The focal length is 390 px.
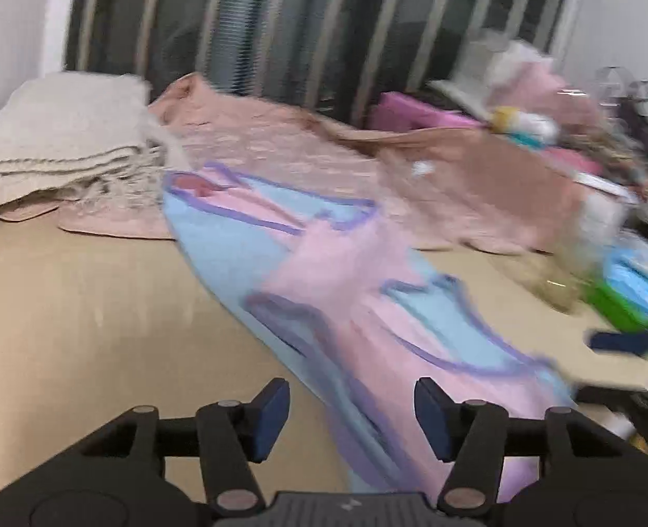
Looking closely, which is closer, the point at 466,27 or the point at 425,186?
the point at 425,186

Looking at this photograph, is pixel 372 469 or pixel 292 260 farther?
pixel 292 260

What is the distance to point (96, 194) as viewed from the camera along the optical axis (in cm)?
38.0

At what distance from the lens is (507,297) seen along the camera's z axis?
0.414 metres

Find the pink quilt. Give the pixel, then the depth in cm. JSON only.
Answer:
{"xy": [301, 145], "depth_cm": 72.5}

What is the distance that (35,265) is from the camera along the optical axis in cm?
29.8

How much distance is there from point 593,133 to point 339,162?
550 mm

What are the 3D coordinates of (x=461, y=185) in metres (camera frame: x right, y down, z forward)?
(0.245, -0.144, 0.664)

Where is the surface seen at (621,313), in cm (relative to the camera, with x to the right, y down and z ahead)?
(39.4, 6.0, 40.5)

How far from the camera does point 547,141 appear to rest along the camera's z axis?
1.905ft

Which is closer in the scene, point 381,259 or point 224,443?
point 224,443

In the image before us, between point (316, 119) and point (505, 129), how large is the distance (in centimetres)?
40.6

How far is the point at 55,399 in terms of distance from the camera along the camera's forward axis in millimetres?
193

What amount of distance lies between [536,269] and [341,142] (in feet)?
1.539

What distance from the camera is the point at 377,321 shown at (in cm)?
31.4

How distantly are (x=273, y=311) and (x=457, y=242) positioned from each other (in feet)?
0.906

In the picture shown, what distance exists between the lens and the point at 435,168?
0.717 m

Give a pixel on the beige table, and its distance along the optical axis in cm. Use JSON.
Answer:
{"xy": [67, 312], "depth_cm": 26.1}

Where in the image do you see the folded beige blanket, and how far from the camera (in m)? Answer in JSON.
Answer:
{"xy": [57, 145], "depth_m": 0.355}

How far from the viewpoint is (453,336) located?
32.5 centimetres
